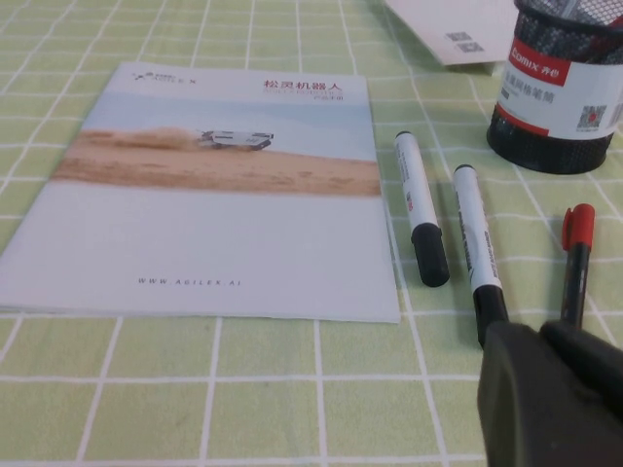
What's the range from the camera to pixel x=545, y=117?
A: 38.3 cm
B: 134.9 cm
C: 88.7 cm
D: 58.3 cm
=> A
Please identify which of pixel x=474, y=117 and pixel x=604, y=189 is nearest the camera.
A: pixel x=474, y=117
B: pixel x=604, y=189
=> B
From this vantage point, how far off is pixel x=46, y=115?
A: 20.0 cm
B: 29.6 cm
C: 43.8 cm
=> C
Tell me how far into the scene pixel x=405, y=419 sits, measured from the camera.
A: 25.1 cm
B: 11.5 cm
C: 5.2 cm
D: 55.0 cm
=> A
